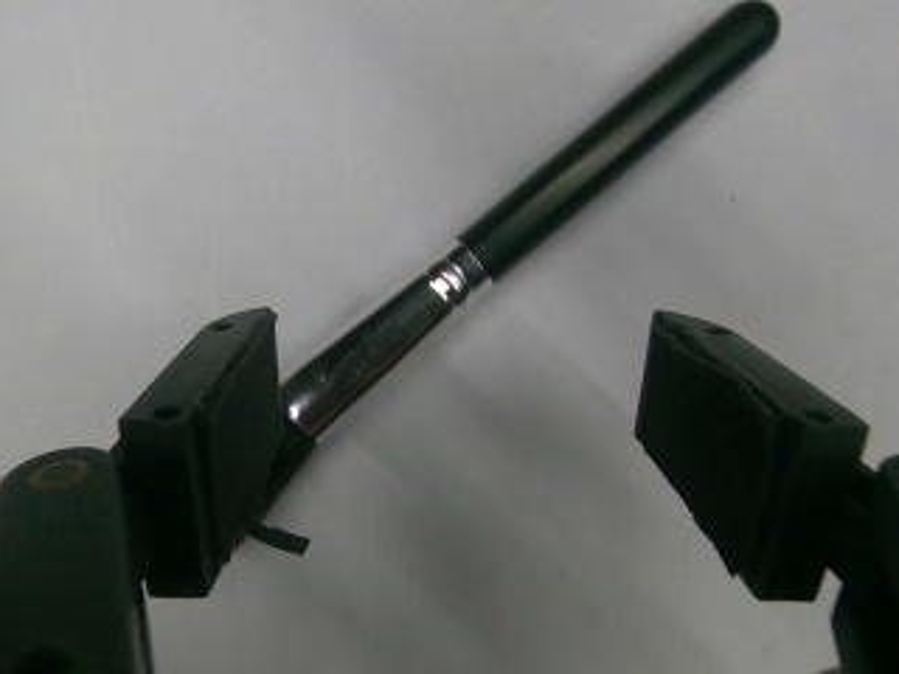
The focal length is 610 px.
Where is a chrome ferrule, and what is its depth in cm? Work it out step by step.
Position in the image: (335, 377)
Edges: (290, 419), (472, 256)
Span in the image = √((472 - 290)² + (419 - 256)²) = 244 px
True span ≈ 4.6 cm
Distance = focal length · true span / span in the image = 610 · 4.6 / 244 = 11.5 cm
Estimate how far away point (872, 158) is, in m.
0.125
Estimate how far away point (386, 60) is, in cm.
12.5
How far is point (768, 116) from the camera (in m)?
0.125
